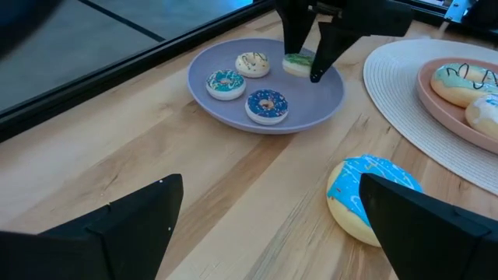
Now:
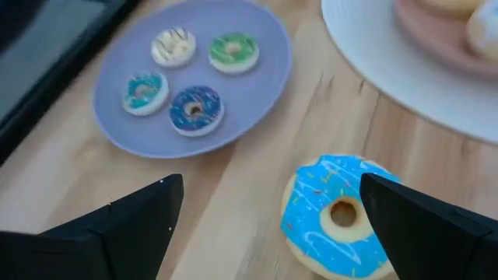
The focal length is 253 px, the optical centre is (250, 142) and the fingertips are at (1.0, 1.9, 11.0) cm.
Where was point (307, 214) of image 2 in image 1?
[353, 185]
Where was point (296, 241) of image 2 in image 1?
[343, 201]
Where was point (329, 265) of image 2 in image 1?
[367, 220]
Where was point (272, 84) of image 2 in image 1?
[328, 106]
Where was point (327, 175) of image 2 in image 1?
[369, 165]
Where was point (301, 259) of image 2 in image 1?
[343, 215]
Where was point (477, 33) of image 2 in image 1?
[473, 114]
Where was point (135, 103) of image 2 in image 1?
[220, 87]
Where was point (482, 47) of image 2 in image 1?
[476, 123]
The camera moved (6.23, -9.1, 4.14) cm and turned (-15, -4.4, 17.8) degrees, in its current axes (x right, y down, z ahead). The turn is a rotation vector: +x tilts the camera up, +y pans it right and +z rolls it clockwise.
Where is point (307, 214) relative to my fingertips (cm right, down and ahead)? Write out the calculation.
Match in image 1: (353, 185)
Lens distortion: small
Without the rotation = (353, 185) rotated by (15, 4.4, -17.8) degrees = (375, 82)
Disparity in y = 82 - 214 = -132 px
Pixels from centre = 82 - 142 = -60 px
Depth = (focal length * move down - pixels from centre * move ahead) / disparity = (253 * (-9.1) - (-60) * 4.14) / (-132) = (-2302.3 - (-248.4)) / (-132) = -2053.9 / (-132) = 15.6 cm
Right of the camera = (x - centre x) * depth / focal length = (307 - 250) * 15.6 / 253 = 3.5 cm
Down from the camera = (y - centre y) * depth / focal length = (214 - 142) * 15.6 / 253 = 4.4 cm
Offset = (right, down, depth) - fingertips = (3.5, 4.4, 15.6) - (1.0, 1.9, 11.0) = (2.5, 2.5, 4.6) cm
Between the fingers? no
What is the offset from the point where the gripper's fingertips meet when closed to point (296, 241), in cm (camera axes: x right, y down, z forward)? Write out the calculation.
Match in image 1: (343, 201)
Lens distortion: small
Without the rotation = (343, 201) rotated by (15, 4.4, -17.8) degrees = (368, 101)
Disparity in y = 101 - 241 = -140 px
Pixels from centre = 101 - 142 = -41 px
Depth = (focal length * move down - pixels from centre * move ahead) / disparity = (253 * (-9.1) - (-41) * 4.14) / (-140) = (-2302.3 - (-169.74)) / (-140) = -2132.56 / (-140) = 15.2 cm
Right of the camera = (x - centre x) * depth / focal length = (296 - 250) * 15.2 / 253 = 2.8 cm
Down from the camera = (y - centre y) * depth / focal length = (241 - 142) * 15.2 / 253 = 5.9 cm
Offset = (right, down, depth) - fingertips = (2.8, 5.9, 15.2) - (1.0, 1.9, 11.0) = (1.8, 4.0, 4.2) cm
Between the fingers? no
